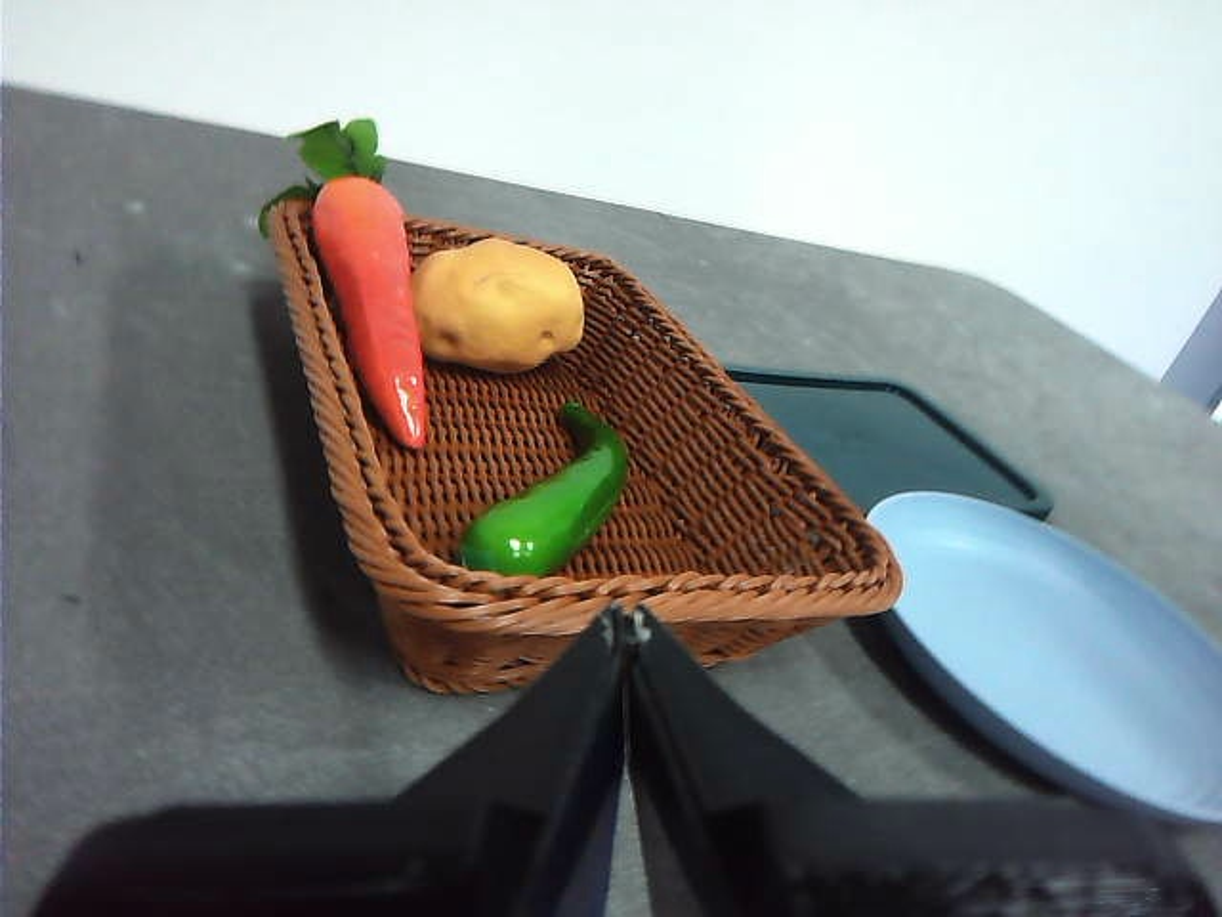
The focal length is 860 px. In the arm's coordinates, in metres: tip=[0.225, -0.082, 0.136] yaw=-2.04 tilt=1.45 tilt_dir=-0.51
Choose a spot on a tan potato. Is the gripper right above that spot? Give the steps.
Tan potato: at (497, 306)
Going straight down, the gripper lands: below the image
Offset right in the image ≈ -0.043 m
Offset up in the image ≈ 0.298 m
Image right, in the arm's axes = (cos(yaw), sin(yaw)) = (cos(-2.04), sin(-2.04)) = (-0.452, -0.892)
Image up, in the arm's axes = (-sin(yaw), cos(yaw)) = (0.892, -0.452)
Move = offset right × image right + offset up × image up = -0.043 × (-0.452, -0.892) + 0.298 × (0.892, -0.452) = (0.285, -0.096) m
Target = tip + move = (0.225, -0.082) + (0.285, -0.096) = (0.510, -0.178) m
Length of the move = √(0.285² + (-0.096)²) = 0.301 m
Lined up (within 0.02 m)? 0.301 ≥ 0.02, so no
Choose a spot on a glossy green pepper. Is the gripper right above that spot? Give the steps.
Glossy green pepper: at (552, 512)
Going straight down, the gripper lands: below the image
Offset right in the image ≈ 0.000 m
Offset up in the image ≈ 0.165 m
Image right, in the arm's axes = (cos(yaw), sin(yaw)) = (cos(-2.04), sin(-2.04)) = (-0.452, -0.892)
Image up, in the arm's axes = (-sin(yaw), cos(yaw)) = (0.892, -0.452)
Move = offset right × image right + offset up × image up = 0.000 × (-0.452, -0.892) + 0.165 × (0.892, -0.452) = (0.147, -0.075) m
Target = tip + move = (0.225, -0.082) + (0.147, -0.075) = (0.372, -0.157) m
Length of the move = √(0.147² + (-0.075)²) = 0.165 m
Lined up (within 0.02 m)? 0.165 ≥ 0.02, so no
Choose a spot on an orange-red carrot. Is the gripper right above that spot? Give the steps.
Orange-red carrot: at (373, 306)
Going straight down, the gripper lands: below the image
Offset right in the image ≈ -0.092 m
Offset up in the image ≈ 0.265 m
Image right, in the arm's axes = (cos(yaw), sin(yaw)) = (cos(-2.04), sin(-2.04)) = (-0.452, -0.892)
Image up, in the arm's axes = (-sin(yaw), cos(yaw)) = (0.892, -0.452)
Move = offset right × image right + offset up × image up = -0.092 × (-0.452, -0.892) + 0.265 × (0.892, -0.452) = (0.278, -0.038) m
Target = tip + move = (0.225, -0.082) + (0.278, -0.038) = (0.503, -0.120) m
Length of the move = √(0.278² + (-0.038)²) = 0.281 m
Lined up (within 0.02 m)? 0.281 ≥ 0.02, so no
